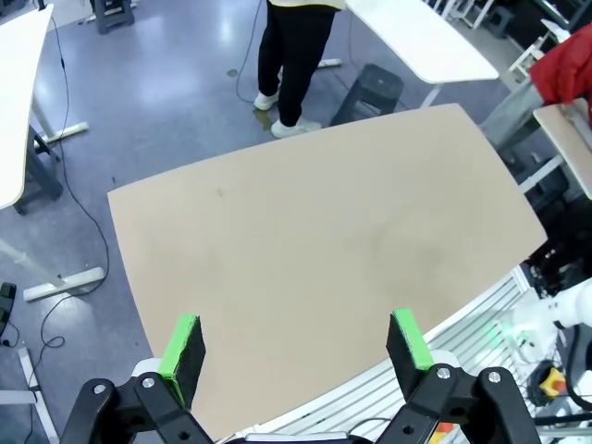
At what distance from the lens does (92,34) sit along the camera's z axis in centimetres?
217.6

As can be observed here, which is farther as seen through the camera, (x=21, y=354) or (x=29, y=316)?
(x=29, y=316)

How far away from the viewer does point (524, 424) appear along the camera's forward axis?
6.7 cm

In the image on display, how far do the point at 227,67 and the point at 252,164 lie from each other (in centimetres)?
174.8

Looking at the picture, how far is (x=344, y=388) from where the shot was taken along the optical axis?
76.7 centimetres

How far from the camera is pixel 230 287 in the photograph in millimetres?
684

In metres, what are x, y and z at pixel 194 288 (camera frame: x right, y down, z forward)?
(-0.207, 0.123, 0.669)

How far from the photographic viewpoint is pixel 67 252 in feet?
4.84

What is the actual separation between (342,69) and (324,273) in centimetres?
221.5

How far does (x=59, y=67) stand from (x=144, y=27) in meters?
0.80

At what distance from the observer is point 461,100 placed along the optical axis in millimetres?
2634

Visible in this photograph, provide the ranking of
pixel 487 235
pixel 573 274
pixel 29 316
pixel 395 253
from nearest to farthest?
pixel 395 253
pixel 487 235
pixel 29 316
pixel 573 274

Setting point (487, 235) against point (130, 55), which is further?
point (130, 55)

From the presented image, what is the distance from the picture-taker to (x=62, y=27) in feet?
7.18

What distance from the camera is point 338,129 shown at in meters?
0.92

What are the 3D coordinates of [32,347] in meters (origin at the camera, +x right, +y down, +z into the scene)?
(-1.309, 0.594, 1.235)

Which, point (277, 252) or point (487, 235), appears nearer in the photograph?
point (277, 252)

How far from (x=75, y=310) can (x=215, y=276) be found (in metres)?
1.18

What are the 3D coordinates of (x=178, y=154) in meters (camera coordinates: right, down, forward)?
(-0.672, -0.425, 1.832)

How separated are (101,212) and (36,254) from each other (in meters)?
0.45

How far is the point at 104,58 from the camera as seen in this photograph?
2069 millimetres

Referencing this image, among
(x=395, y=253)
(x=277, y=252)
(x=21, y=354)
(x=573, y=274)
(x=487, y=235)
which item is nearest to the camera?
(x=277, y=252)

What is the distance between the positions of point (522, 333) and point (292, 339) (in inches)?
29.99
